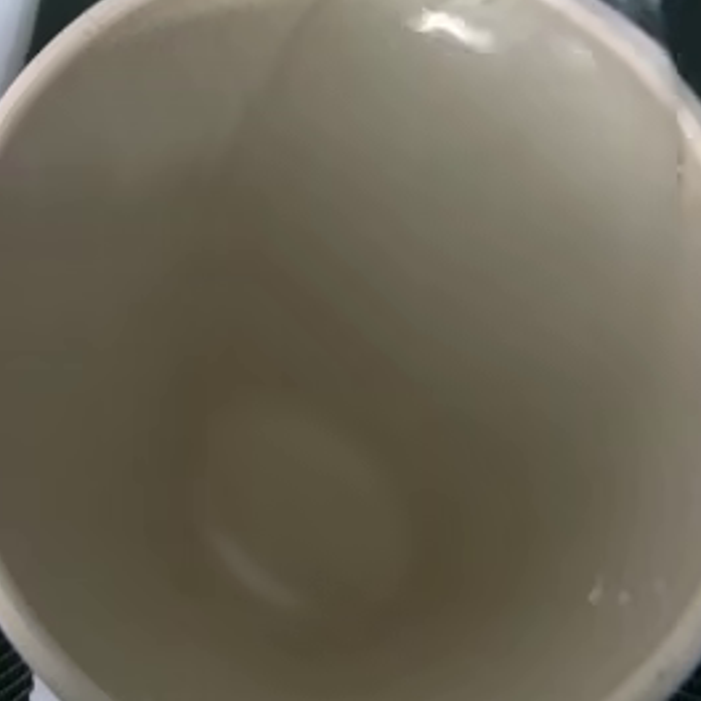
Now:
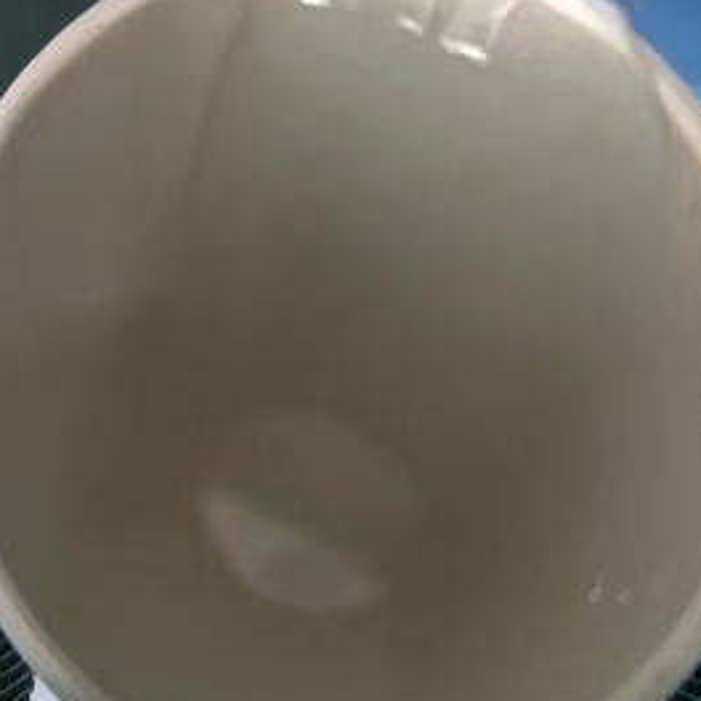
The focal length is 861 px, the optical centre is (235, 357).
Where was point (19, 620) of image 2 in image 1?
on the gripper
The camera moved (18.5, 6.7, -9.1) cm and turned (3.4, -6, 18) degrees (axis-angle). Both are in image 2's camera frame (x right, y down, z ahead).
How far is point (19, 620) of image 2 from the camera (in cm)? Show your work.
Same point in image 1: it moves with the camera, so can't triangulate
Depth by eye ≈ 7.0 cm
